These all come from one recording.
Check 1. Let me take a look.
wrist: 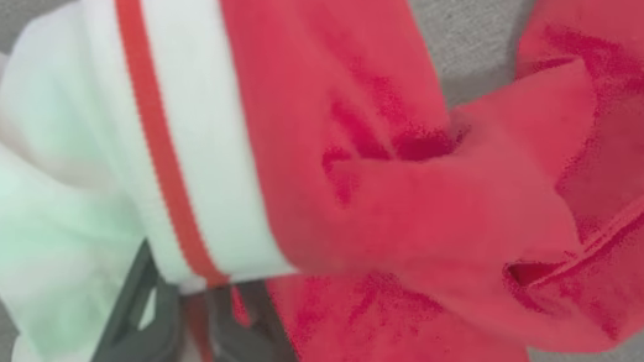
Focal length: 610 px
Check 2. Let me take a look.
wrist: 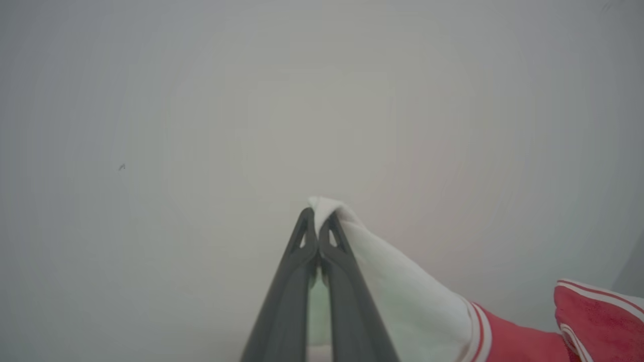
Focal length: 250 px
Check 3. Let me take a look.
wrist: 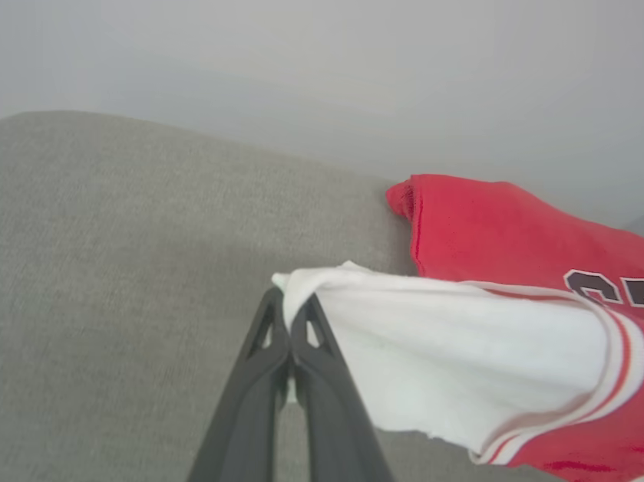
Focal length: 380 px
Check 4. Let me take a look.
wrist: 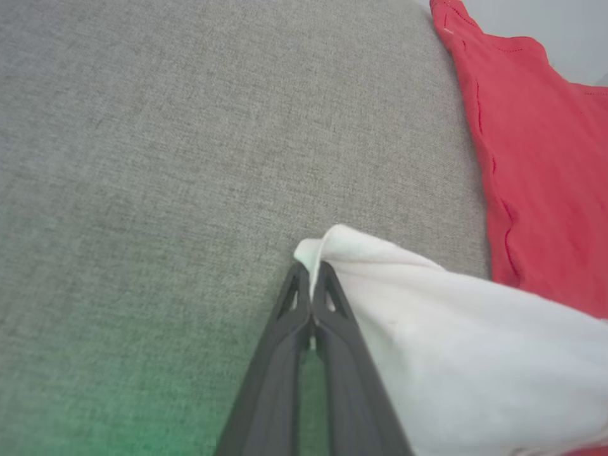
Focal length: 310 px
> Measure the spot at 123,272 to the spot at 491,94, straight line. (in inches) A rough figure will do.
roughly 9 in
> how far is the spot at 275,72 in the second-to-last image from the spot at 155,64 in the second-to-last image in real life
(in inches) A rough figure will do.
roughly 7 in
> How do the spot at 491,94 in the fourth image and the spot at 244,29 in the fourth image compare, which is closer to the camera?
the spot at 244,29 in the fourth image
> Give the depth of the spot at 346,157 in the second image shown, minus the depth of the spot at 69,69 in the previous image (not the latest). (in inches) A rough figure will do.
-7 in
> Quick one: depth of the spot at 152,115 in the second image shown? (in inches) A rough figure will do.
roughly 11 in
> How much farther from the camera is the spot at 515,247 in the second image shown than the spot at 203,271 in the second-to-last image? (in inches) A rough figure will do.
2 in
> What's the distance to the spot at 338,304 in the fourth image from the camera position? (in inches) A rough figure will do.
roughly 3 in
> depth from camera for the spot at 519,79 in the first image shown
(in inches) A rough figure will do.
roughly 10 in
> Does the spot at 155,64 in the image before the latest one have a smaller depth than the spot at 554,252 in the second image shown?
no
